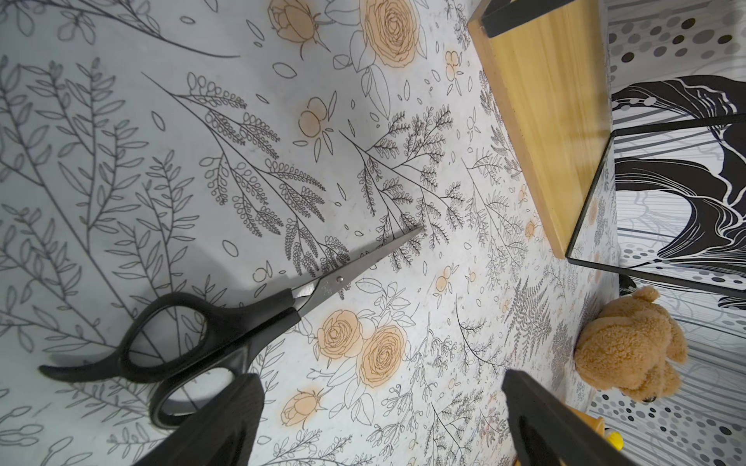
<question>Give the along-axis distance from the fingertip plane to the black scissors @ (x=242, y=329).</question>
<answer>The black scissors @ (x=242, y=329) is 0.7 inches ahead.</answer>
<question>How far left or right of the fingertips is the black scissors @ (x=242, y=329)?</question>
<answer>Around 2.2 inches to the left.</answer>
